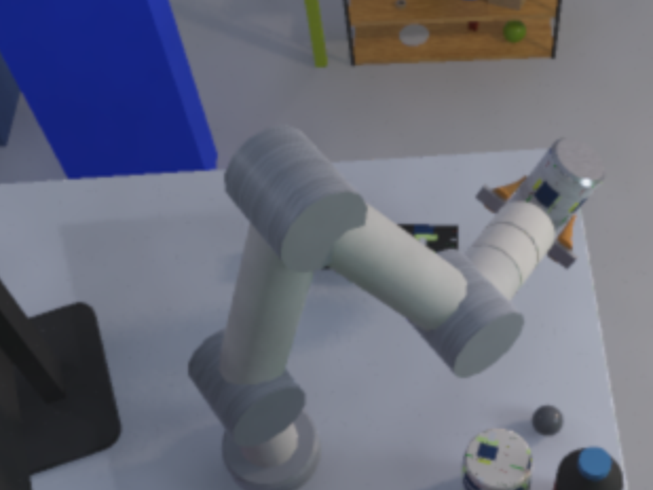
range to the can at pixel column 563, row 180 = 988 mm
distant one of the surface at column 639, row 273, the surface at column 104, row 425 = the surface at column 639, row 273
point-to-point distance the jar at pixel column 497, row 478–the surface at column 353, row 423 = 223 mm
